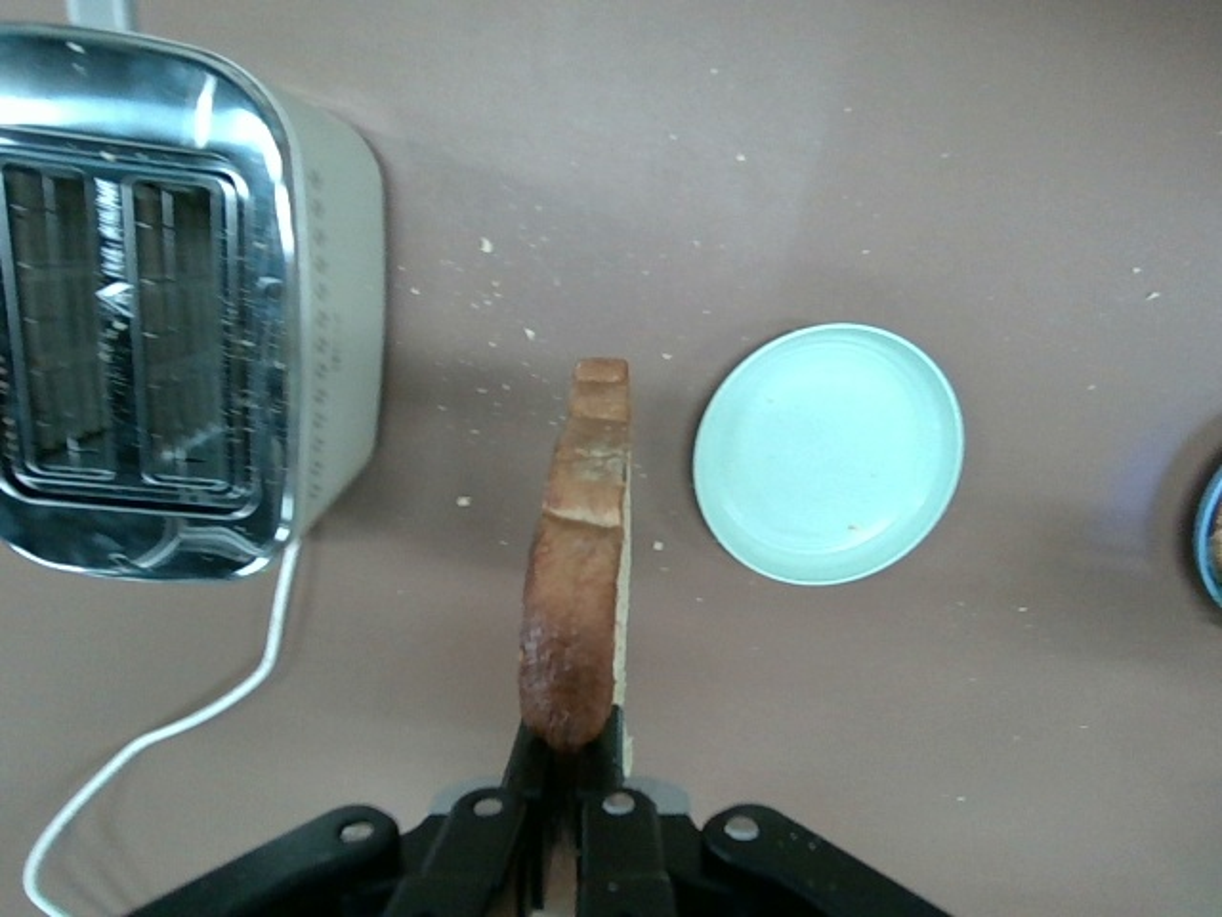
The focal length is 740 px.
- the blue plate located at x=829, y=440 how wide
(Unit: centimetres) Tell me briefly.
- 20.1 cm
